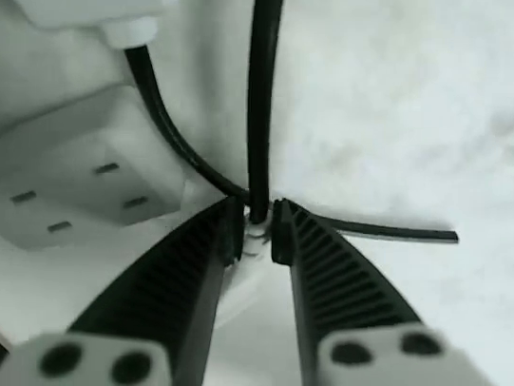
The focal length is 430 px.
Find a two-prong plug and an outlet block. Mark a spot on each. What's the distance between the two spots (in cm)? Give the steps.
Two-prong plug: pixel (254, 232), depth ≈ 12.8 cm
Outlet block: pixel (63, 185), depth ≈ 9.9 cm
Gap in the image plane ≈ 4.6 cm
Depth gap = 12.8 - 9.9 = 2.9 cm
Straight-line distance = √(gap in the image plane² + depth gap²) = √(4.6² + 2.9²) = 5.4 cm
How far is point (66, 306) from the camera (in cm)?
16.4
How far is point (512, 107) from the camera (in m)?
0.112
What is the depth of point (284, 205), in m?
0.123
